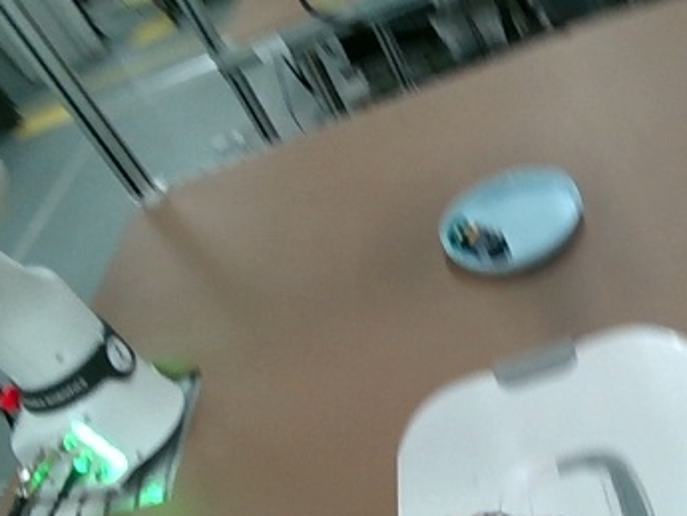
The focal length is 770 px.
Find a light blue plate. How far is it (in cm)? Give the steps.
Position in the image: (508, 224)
Endpoints: (447, 251), (579, 194)
Span in the image = √((579 − 447)² + (251 − 194)²) = 144 px
True span ≈ 17.6 cm
Depth = focal length × true span / span in the image = 770 × 17.6 / 144 = 94.1 cm
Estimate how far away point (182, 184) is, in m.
1.446
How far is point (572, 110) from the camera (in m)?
1.135
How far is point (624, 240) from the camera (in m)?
0.888
